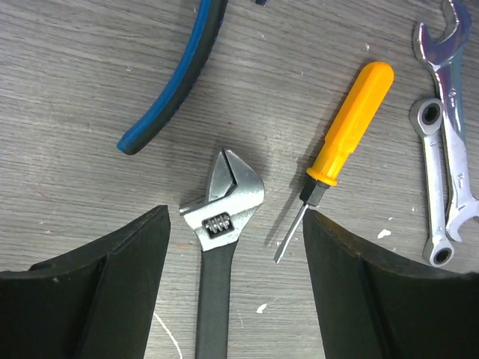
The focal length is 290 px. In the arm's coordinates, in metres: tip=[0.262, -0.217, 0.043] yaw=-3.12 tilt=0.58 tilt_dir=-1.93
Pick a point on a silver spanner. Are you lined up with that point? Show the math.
Silver spanner: pixel (217, 217)
Spot straight below the gripper: (227, 199)
Offset right in the image ≈ -0.006 m
Offset up in the image ≈ -0.012 m
Image right, in the arm's axes = (cos(yaw), sin(yaw)) = (cos(-3.12), sin(-3.12)) = (-1.000, -0.022)
Image up, in the arm's axes = (-sin(yaw), cos(yaw)) = (0.022, -1.000)
Move = offset right · image right + offset up · image up = -0.006 · (-1.000, -0.022) + (-0.012) · (0.022, -1.000) = (0.006, 0.012) m
Target = tip + move = (0.262, -0.217) + (0.006, 0.012) = (0.268, -0.205) m
Distance to move = √(0.006² + 0.012²) = 0.013 m
Lined up (within 0.02 m)? 0.013 < 0.02, so yes
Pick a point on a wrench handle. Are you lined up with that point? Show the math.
Wrench handle: pixel (217, 259)
Spot straight below the gripper: (227, 199)
Offset right in the image ≈ -0.006 m
Offset up in the image ≈ -0.044 m
Image right, in the arm's axes = (cos(yaw), sin(yaw)) = (cos(-3.12), sin(-3.12)) = (-1.000, -0.022)
Image up, in the arm's axes = (-sin(yaw), cos(yaw)) = (0.022, -1.000)
Move = offset right · image right + offset up · image up = -0.006 · (-1.000, -0.022) + (-0.044) · (0.022, -1.000) = (0.005, 0.044) m
Target = tip + move = (0.262, -0.217) + (0.005, 0.044) = (0.267, -0.173) m
Distance to move = √(0.005² + 0.044²) = 0.044 m
Lined up (within 0.02 m)? 0.044 ≥ 0.02, so no
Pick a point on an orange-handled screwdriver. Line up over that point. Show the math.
Orange-handled screwdriver: pixel (371, 86)
Spot straight below the gripper: (227, 199)
Offset right in the image ≈ 0.077 m
Offset up in the image ≈ 0.061 m
Image right, in the arm's axes = (cos(yaw), sin(yaw)) = (cos(-3.12), sin(-3.12)) = (-1.000, -0.022)
Image up, in the arm's axes = (-sin(yaw), cos(yaw)) = (0.022, -1.000)
Move = offset right · image right + offset up · image up = 0.077 · (-1.000, -0.022) + 0.061 · (0.022, -1.000) = (-0.076, -0.063) m
Target = tip + move = (0.262, -0.217) + (-0.076, -0.063) = (0.186, -0.280) m
Distance to move = √((-0.076)² + (-0.063)²) = 0.099 m
Lined up already (within 0.02 m)? 0.099 ≥ 0.02, so no
